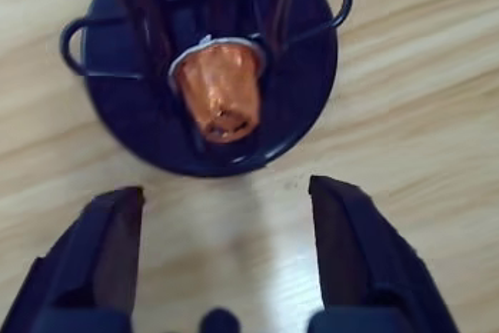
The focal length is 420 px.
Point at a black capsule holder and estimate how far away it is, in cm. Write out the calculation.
Location: (123, 97)
Edge pixels: (87, 12), (348, 12)
Span in pixels = 348 − 87 = 261 px
Physical span ≈ 11.0 cm
Depth = focal length × physical span ÷ span in pixels = 420 × 11.0 ÷ 261 = 17.7 cm
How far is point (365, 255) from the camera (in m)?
0.079
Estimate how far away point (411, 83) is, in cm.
18.9
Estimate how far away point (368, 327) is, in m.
0.057
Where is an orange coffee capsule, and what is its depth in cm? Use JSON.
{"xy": [220, 95], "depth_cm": 14.8}
